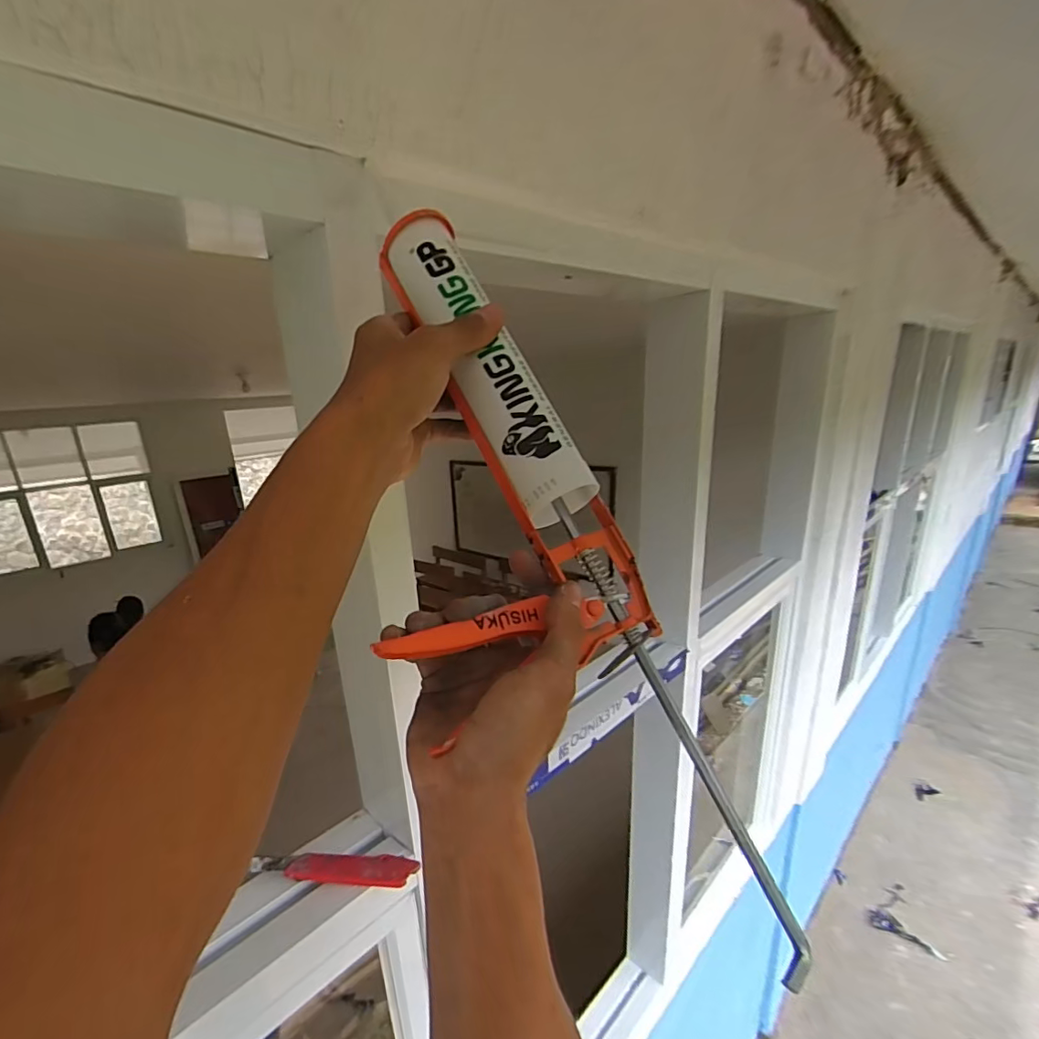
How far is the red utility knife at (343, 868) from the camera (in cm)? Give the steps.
Edge pixels: (250, 865), (417, 872)
True size across the line of sight ≈ 17.5 cm
Apparent size = sqrt((417 - 250)^2 + (872 - 865)^2) = 167 px
Focal length ≈ 520 px
Depth = focal length * true size / apparent size = 520 * 17.5 / 167 = 54.5 cm
